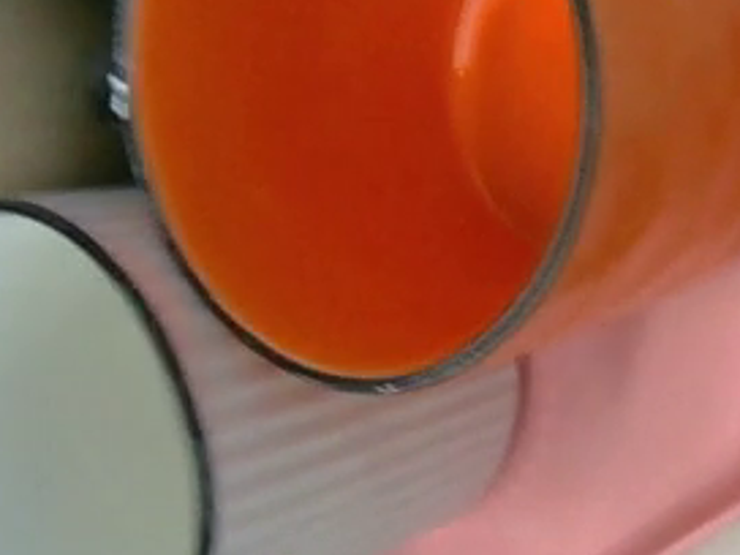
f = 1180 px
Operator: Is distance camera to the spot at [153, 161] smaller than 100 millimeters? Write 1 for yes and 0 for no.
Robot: 0
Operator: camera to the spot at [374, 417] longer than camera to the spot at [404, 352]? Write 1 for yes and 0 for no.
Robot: 1
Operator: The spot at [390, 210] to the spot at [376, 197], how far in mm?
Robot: 4 millimeters
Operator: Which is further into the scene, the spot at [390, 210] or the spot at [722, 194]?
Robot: the spot at [390, 210]
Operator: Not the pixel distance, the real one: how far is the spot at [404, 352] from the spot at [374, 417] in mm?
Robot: 41 millimeters
